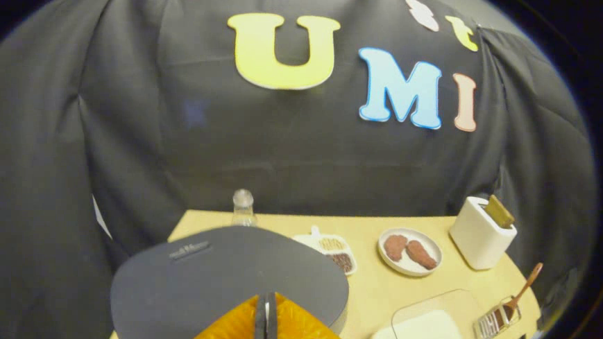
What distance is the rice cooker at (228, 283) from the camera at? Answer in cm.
20.6 centimeters
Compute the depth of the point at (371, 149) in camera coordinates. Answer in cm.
76.0 centimeters
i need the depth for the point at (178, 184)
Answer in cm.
66.6 centimeters
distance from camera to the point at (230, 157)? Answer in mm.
671 millimeters
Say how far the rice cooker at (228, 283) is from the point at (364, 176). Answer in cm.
67.7 centimeters
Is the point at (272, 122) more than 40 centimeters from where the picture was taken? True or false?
true
